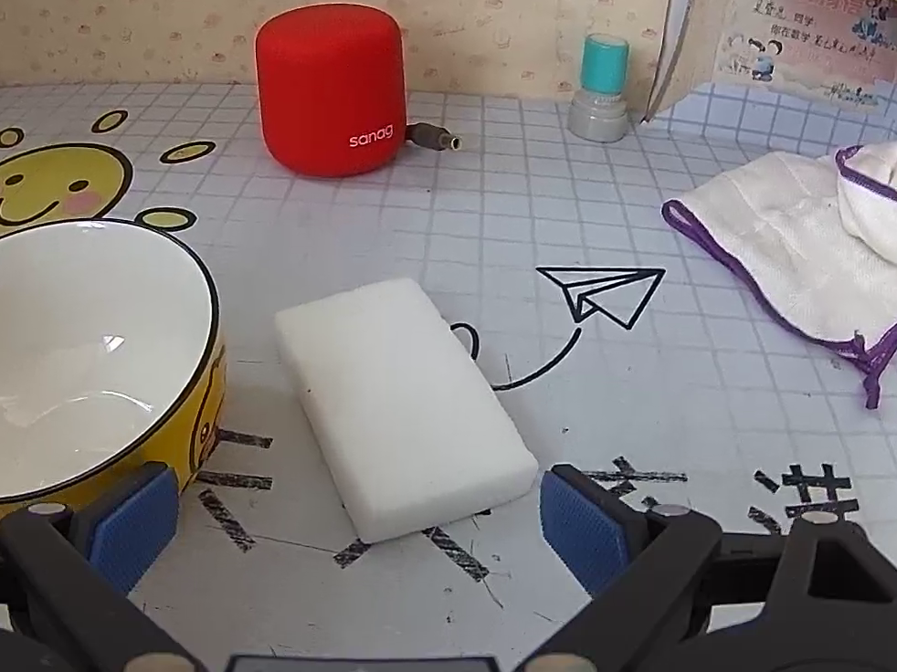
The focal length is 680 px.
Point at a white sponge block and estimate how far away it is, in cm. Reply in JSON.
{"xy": [415, 434], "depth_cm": 21.3}
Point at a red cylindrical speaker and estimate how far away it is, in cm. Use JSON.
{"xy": [328, 63], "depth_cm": 31.7}
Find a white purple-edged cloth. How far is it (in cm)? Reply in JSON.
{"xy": [846, 245], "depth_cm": 29.2}
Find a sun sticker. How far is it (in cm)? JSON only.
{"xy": [54, 183], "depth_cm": 37.0}
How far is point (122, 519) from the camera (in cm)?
10.1
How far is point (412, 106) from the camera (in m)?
0.44
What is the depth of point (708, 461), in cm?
22.0
